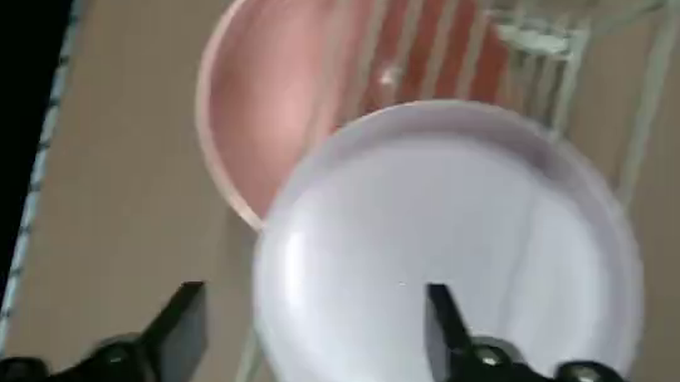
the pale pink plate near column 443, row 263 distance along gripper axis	4.1in
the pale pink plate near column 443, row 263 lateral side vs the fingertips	right
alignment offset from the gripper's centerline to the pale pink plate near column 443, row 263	2.3in to the right, 1.1in down
